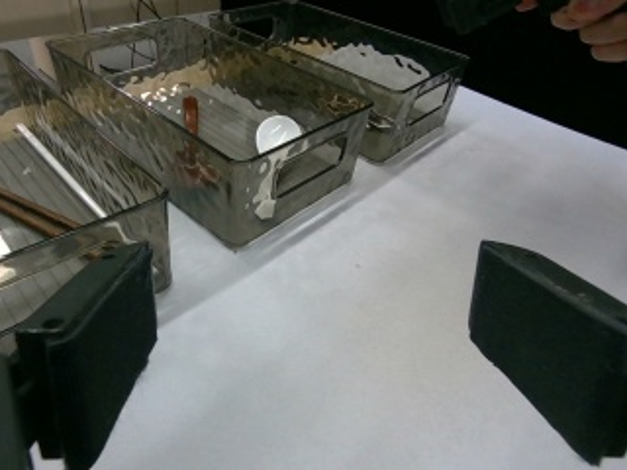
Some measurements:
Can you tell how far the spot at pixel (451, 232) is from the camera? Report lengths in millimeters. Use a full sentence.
In camera coordinates, the spot at pixel (451, 232) has a depth of 363 mm.
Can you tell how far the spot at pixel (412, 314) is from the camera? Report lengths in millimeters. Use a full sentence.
In camera coordinates, the spot at pixel (412, 314) has a depth of 289 mm.
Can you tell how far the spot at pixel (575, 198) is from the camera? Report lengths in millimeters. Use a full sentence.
In camera coordinates, the spot at pixel (575, 198) has a depth of 433 mm.
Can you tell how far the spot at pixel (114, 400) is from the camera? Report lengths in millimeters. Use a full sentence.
In camera coordinates, the spot at pixel (114, 400) has a depth of 74 mm.
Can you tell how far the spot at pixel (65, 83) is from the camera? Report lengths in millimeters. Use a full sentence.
In camera coordinates, the spot at pixel (65, 83) has a depth of 367 mm.
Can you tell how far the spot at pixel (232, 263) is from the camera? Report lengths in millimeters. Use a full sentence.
In camera coordinates, the spot at pixel (232, 263) has a depth of 297 mm.
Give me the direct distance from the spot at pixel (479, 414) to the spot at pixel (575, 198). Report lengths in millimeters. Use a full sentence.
The 3D distance between the spot at pixel (479, 414) and the spot at pixel (575, 198) comes to 284 mm.
